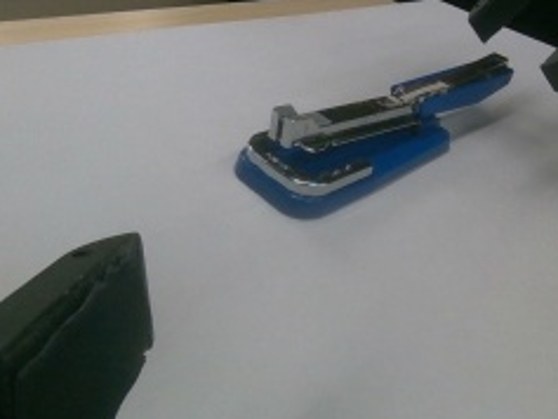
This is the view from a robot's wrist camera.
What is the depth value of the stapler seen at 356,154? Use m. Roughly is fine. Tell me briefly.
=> The camera is 0.26 m from the stapler seen at 356,154.
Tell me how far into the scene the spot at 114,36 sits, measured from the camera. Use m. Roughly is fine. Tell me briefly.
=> Looks like 0.37 m.
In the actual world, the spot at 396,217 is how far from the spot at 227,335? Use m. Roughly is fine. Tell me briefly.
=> I get 0.11 m.
